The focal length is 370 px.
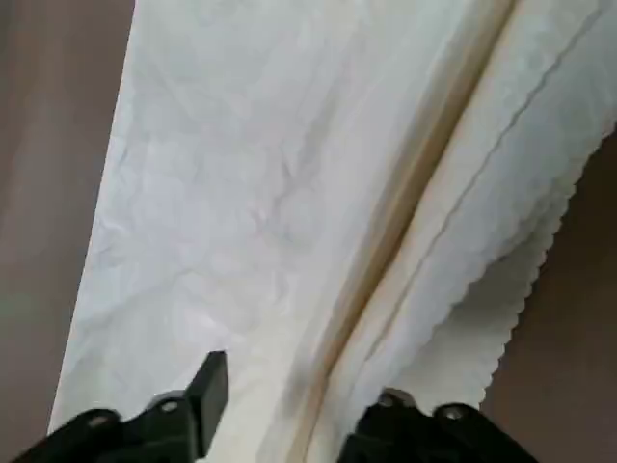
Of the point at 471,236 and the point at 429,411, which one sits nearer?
the point at 471,236

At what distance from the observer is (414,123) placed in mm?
178

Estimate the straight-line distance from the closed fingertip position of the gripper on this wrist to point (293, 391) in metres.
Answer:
0.069

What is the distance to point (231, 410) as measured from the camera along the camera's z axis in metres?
0.244

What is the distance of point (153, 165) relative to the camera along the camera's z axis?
312 millimetres

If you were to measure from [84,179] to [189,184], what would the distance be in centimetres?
17.9

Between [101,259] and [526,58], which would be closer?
[526,58]

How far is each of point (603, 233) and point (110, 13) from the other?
44.7cm

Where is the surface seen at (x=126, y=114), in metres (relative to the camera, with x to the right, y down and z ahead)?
(-0.169, -0.110, 0.342)

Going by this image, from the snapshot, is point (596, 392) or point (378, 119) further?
point (378, 119)

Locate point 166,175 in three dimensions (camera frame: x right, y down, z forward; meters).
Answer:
(-0.116, -0.047, 0.302)

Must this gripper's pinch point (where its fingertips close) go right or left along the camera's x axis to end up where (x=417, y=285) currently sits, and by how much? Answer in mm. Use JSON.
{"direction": "right", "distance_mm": 52}

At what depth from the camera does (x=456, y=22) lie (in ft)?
0.549

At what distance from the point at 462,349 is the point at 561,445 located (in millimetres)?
46

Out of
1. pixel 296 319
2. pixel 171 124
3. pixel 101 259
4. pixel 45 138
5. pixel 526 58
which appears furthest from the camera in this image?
pixel 45 138

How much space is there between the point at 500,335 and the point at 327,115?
0.463 feet

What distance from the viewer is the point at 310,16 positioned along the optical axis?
0.220 meters

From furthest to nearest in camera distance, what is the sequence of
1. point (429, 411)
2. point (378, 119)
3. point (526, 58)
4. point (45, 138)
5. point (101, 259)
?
1. point (45, 138)
2. point (101, 259)
3. point (378, 119)
4. point (429, 411)
5. point (526, 58)

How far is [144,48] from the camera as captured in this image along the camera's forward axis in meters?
0.330

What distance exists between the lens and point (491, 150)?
0.130 metres

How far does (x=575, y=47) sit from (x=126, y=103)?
0.344 m

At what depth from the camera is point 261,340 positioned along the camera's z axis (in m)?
0.232

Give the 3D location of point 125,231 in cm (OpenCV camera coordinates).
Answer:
(-16.5, -0.2, 33.3)

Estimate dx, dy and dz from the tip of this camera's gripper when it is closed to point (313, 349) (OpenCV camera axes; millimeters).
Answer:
(11, 10, 52)

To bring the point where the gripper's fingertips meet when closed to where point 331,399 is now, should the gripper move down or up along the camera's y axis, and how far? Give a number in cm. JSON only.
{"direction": "down", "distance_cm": 2.6}

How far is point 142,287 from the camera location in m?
0.314

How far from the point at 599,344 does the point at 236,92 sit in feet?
0.791
